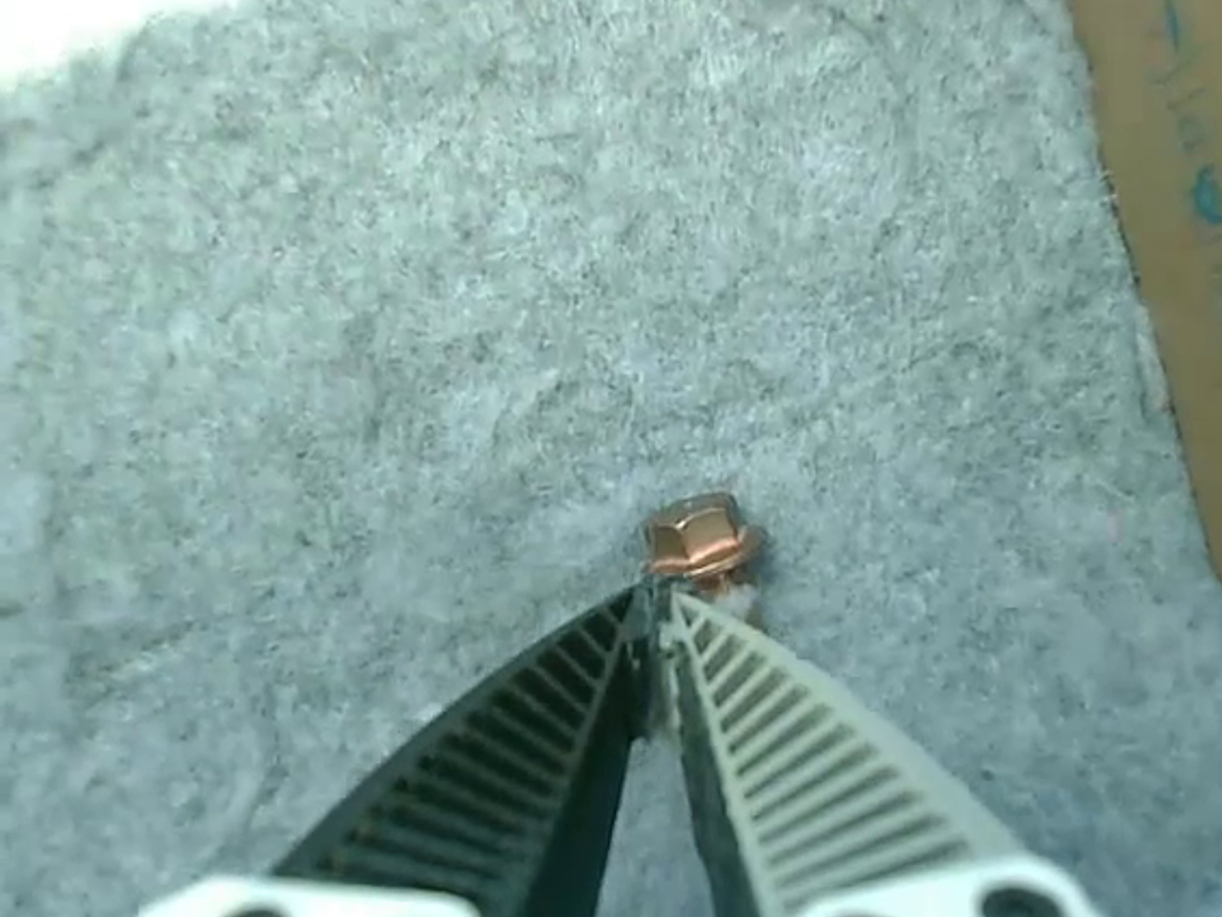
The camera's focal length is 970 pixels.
breadth of the copper-coloured hex-head metal bolt:
0.7 in.
camera-to-copper-coloured hex-head metal bolt distance:
5.7 in.
